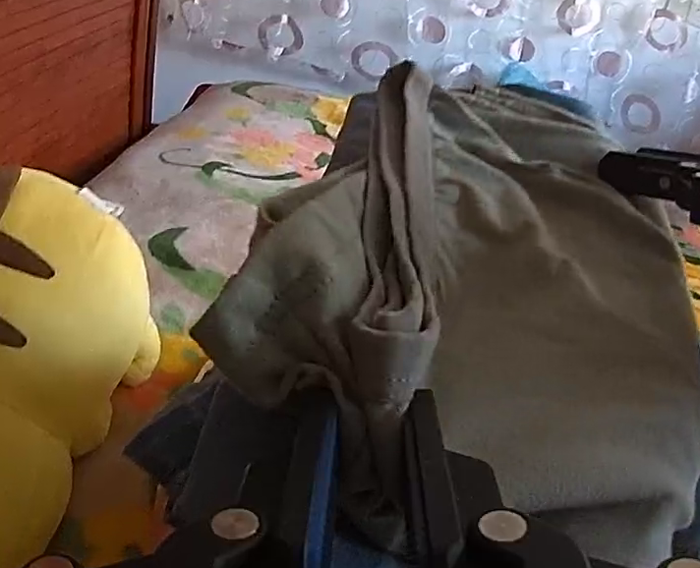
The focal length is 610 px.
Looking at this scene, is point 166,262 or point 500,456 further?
point 166,262

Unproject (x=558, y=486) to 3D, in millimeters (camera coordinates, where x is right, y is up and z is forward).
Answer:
(44, -44, 120)

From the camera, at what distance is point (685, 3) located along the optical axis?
5.143ft

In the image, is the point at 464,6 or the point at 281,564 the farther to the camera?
the point at 464,6

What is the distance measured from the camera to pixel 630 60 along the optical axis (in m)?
1.710

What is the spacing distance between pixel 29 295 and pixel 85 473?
0.147 metres

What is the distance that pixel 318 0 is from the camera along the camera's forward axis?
1765mm

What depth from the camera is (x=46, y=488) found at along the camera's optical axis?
0.358 m

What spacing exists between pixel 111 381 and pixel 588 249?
1.284ft

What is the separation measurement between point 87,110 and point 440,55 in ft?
4.120

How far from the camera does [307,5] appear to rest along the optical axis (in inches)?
70.04

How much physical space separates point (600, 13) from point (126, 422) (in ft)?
5.898

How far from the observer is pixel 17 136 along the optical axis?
2.282 ft

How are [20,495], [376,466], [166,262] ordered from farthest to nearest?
[166,262], [20,495], [376,466]

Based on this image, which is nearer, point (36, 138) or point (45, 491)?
point (45, 491)

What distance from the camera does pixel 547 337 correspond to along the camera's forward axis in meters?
0.153

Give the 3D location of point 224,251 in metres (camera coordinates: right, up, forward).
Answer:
(-0.141, 0.036, 0.675)

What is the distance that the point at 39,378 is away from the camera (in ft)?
1.260

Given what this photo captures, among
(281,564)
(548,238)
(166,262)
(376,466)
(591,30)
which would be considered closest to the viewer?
(281,564)

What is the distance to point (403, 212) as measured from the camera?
0.494ft

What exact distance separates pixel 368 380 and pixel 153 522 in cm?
36.7

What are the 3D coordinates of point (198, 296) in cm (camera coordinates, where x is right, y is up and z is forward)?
(-15.4, -1.3, 60.7)

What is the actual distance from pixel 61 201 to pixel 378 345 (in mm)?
395
